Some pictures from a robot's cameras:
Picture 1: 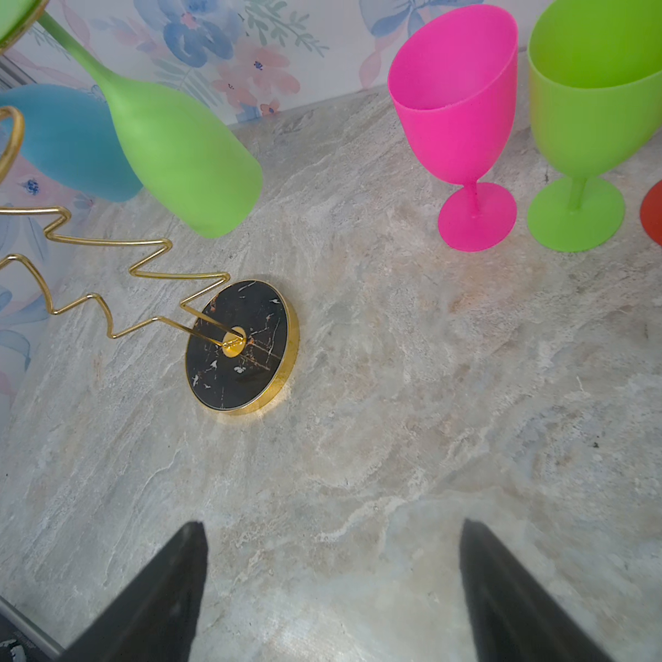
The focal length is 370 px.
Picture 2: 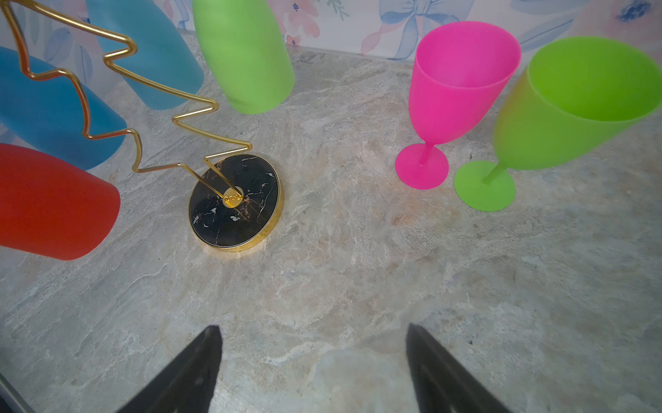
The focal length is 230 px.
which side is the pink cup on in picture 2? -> Right
